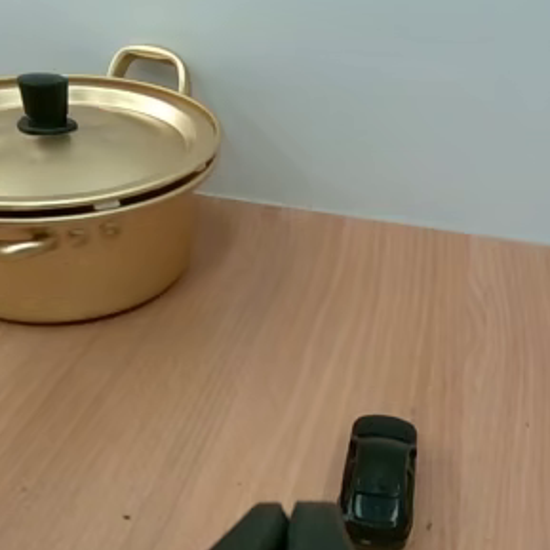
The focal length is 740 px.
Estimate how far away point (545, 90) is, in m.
0.427
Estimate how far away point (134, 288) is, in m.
0.364
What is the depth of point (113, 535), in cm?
26.2
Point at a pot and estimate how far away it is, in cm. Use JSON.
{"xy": [44, 187], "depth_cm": 31.7}
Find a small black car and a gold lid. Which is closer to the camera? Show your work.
Small black car: at (379, 472), depth ≈ 27.0 cm
Gold lid: at (141, 136), depth ≈ 37.6 cm
Depths: 27.0 < 37.6
Answer: small black car
